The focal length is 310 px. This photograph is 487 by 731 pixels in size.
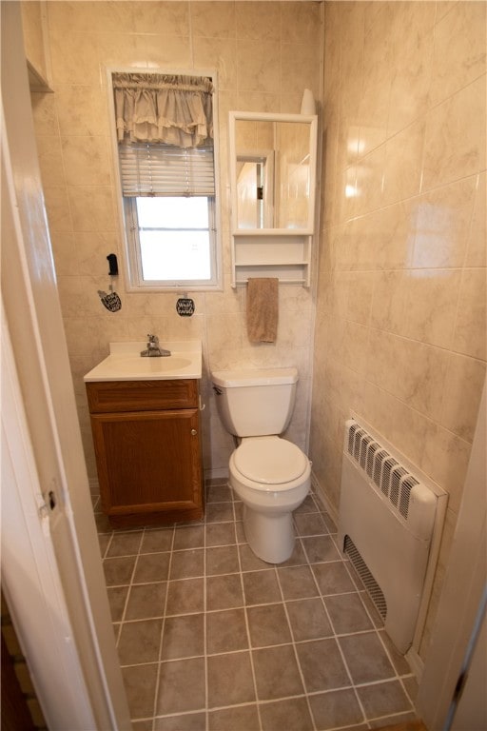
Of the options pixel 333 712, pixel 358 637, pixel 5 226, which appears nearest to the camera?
pixel 5 226

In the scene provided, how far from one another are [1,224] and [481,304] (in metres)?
0.95

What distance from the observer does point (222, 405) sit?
179cm

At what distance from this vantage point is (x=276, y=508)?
1.31m

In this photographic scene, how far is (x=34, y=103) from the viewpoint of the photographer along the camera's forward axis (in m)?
1.49

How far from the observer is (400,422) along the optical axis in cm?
107

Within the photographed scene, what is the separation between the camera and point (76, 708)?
569mm

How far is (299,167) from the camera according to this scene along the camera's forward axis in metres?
1.65

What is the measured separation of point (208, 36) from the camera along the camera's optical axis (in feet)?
4.96

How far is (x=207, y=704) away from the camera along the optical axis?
0.97 metres

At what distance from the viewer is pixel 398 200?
1038 mm

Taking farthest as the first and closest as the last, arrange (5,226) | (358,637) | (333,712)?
(358,637) > (333,712) > (5,226)

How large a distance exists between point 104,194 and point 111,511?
5.38 feet

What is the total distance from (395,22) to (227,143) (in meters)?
0.84

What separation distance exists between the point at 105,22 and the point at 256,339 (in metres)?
1.66

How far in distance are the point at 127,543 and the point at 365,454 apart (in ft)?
4.12

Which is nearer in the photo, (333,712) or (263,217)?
(333,712)

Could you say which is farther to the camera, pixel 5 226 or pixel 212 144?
pixel 212 144

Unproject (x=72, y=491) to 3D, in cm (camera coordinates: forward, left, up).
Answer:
(51, 28, -21)

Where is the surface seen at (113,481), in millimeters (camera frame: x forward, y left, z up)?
(1547, 648, -577)

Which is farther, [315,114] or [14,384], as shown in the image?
[315,114]

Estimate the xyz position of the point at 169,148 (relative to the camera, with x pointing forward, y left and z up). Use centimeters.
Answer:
(165, 39, 115)

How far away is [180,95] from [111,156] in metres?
0.45
